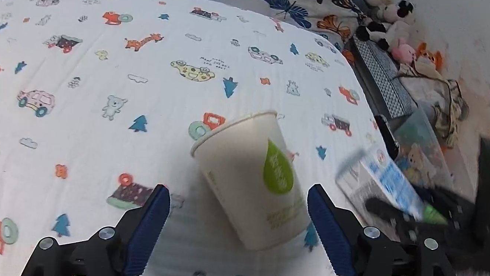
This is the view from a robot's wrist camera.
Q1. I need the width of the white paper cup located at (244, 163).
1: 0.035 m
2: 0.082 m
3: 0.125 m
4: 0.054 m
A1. 4

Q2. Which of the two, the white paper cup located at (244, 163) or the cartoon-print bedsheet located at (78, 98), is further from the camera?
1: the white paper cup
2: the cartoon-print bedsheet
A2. 2

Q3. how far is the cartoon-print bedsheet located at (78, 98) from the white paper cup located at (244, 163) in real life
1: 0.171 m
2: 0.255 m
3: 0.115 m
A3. 1

